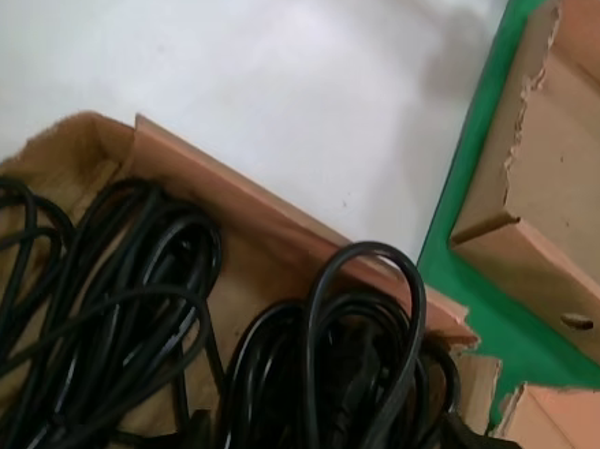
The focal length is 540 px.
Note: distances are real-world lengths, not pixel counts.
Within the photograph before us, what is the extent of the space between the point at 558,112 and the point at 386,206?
0.189 meters

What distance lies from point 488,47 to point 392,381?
317 millimetres

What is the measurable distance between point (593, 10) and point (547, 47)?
8.9 centimetres

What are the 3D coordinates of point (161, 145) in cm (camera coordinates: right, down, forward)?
(-5.7, -3.3, 22.4)

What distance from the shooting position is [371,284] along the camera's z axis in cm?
25.0

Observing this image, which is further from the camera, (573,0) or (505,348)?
(573,0)

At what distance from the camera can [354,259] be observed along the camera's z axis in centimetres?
23.8

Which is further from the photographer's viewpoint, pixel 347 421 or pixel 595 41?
pixel 595 41

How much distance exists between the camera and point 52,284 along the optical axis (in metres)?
0.228

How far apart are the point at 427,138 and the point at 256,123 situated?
124 mm

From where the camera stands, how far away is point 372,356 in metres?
0.236

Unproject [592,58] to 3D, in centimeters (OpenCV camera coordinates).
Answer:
(24.2, -13.8, 43.6)

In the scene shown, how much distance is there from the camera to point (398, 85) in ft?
1.228

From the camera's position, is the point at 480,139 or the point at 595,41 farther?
the point at 595,41

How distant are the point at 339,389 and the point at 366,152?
168 millimetres

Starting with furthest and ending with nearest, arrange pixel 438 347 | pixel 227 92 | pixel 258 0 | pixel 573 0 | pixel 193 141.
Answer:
pixel 573 0 → pixel 258 0 → pixel 227 92 → pixel 193 141 → pixel 438 347

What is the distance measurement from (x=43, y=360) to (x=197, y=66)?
7.27 inches

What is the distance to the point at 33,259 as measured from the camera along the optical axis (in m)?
0.229

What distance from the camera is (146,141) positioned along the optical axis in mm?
225

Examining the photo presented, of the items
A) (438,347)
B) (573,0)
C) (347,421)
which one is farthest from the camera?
(573,0)

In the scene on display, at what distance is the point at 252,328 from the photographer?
247mm

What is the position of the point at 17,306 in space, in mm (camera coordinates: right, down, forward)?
(-116, 34, 220)

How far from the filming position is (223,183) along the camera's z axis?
9.10 inches
